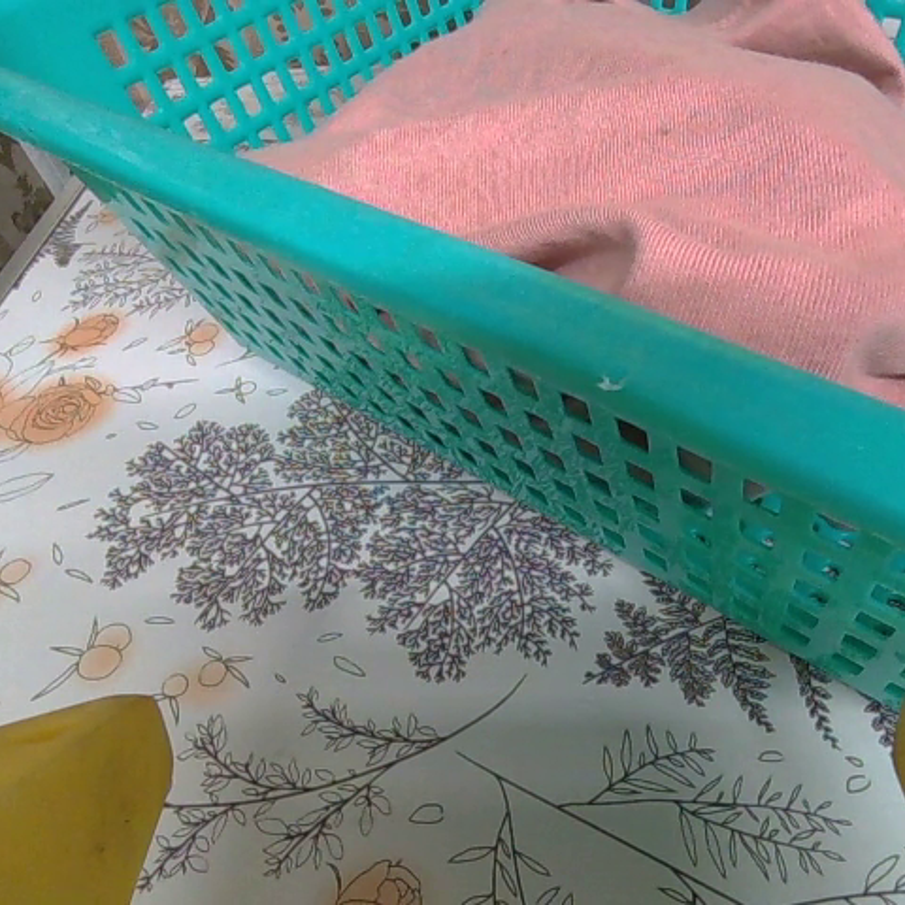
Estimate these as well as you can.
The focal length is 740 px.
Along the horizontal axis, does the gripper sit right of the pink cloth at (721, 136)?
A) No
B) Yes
A) No
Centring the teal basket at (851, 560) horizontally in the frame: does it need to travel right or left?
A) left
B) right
A) left
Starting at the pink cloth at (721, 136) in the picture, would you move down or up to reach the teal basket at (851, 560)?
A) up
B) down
B) down
